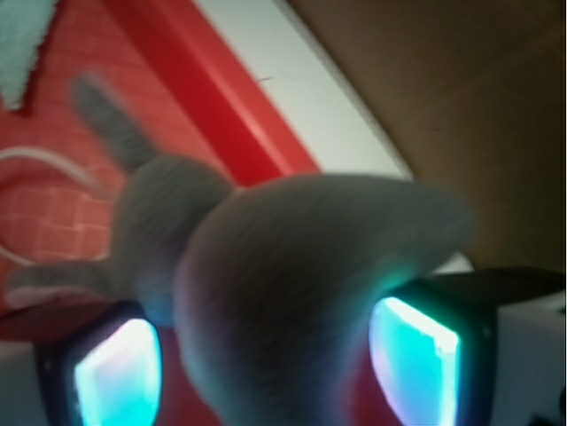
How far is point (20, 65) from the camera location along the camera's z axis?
90 mm

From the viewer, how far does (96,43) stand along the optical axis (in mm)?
100

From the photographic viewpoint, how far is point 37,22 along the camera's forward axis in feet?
0.301

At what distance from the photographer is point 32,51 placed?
92 millimetres

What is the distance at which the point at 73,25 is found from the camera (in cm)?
9.8

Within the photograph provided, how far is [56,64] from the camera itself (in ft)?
0.314
